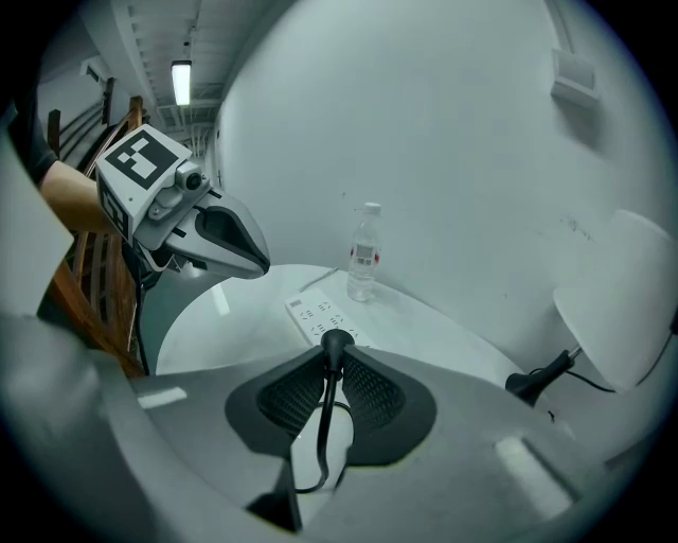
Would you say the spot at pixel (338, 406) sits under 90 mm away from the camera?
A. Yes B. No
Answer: B
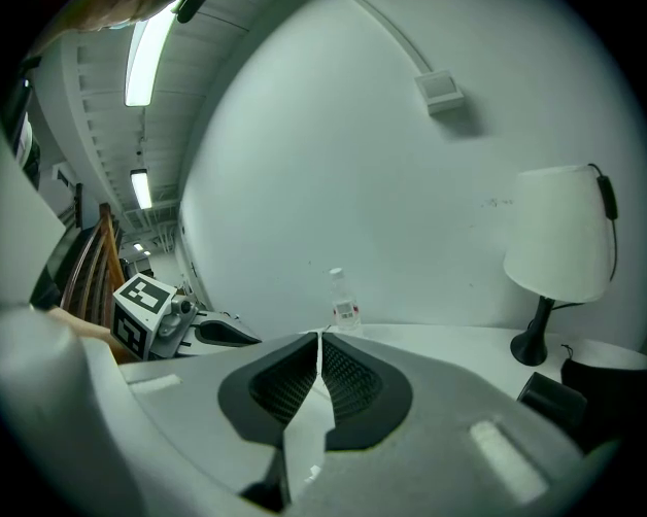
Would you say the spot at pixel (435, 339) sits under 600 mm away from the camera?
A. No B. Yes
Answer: B
